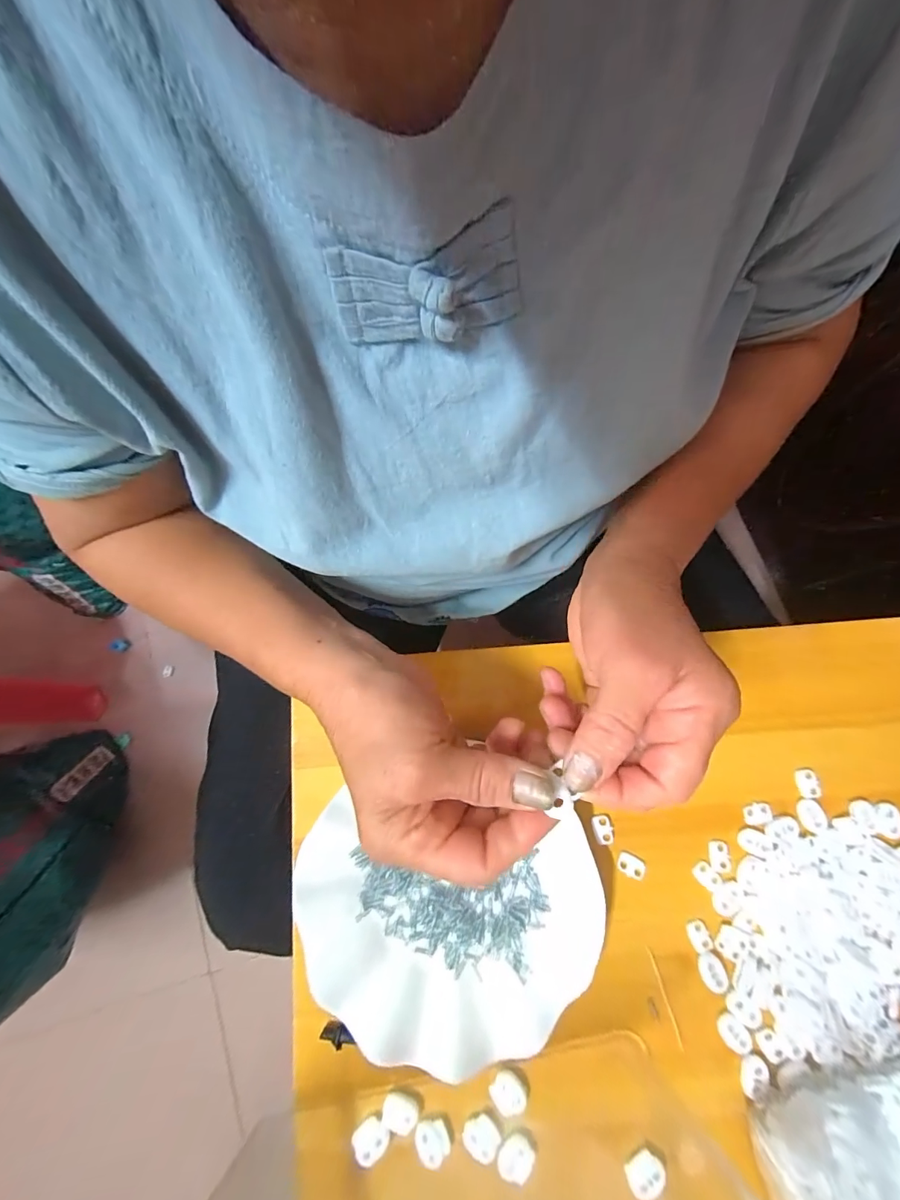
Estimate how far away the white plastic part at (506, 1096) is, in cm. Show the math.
Opposite edges: (508, 1068), (508, 1119)
True size ≈ 3.2 cm
Size in the image = 1119 − 1068 = 51 px
Focal length ≈ 420 px
Distance = focal length × true size ÷ size in the image = 420 × 3.2 ÷ 51 = 26.4 cm
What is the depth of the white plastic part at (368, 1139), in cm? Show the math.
Opposite edges: (354, 1160), (387, 1127)
True size ≈ 2.8 cm
Size in the image = √((387 − 354)² + (1160 − 1127)²) = 47 px
Distance = focal length × true size ÷ size in the image = 420 × 2.8 ÷ 47 = 25.0 cm
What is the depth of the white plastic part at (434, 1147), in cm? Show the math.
Opposite edges: (433, 1117), (433, 1170)
True size ≈ 3.2 cm
Size in the image = 1170 − 1117 = 53 px
Distance = focal length × true size ÷ size in the image = 420 × 3.2 ÷ 53 = 25.4 cm
